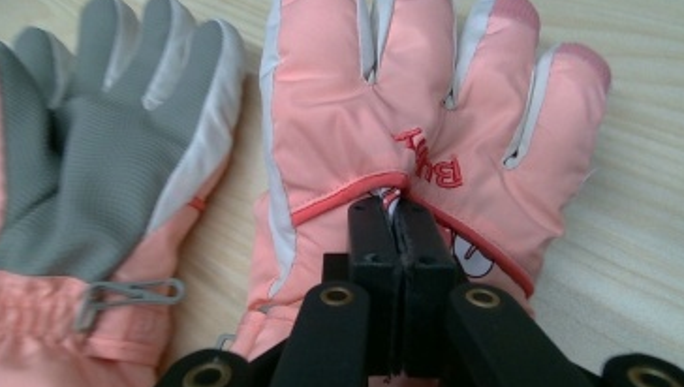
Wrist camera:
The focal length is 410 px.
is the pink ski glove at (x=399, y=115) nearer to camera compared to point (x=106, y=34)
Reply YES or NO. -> YES
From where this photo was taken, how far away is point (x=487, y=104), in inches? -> 4.8 in.
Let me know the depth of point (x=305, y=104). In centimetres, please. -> About 11.6 cm.
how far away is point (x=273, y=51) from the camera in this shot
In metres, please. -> About 0.128 m from the camera.
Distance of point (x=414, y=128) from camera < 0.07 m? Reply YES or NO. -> NO
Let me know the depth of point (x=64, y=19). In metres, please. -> Depth: 0.254 m.
